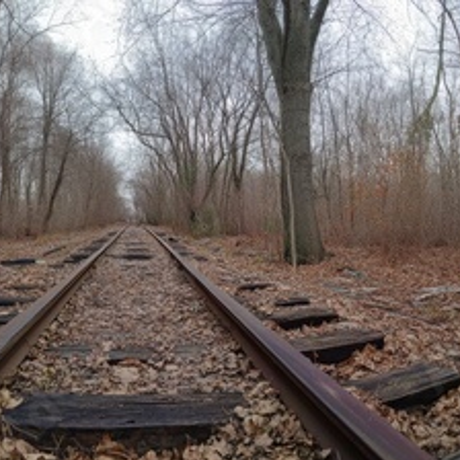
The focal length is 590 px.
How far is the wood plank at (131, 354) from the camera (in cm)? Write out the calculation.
Edges: (107, 354), (156, 353)
Physical span ~ 33.2 cm
Span in the image = sqrt((156 - 107)**2 + (354 - 353)**2) = 49 px
Distance from the camera = focal length * physical span / span in the image = 590 * 33.2 / 49 = 399.8 cm
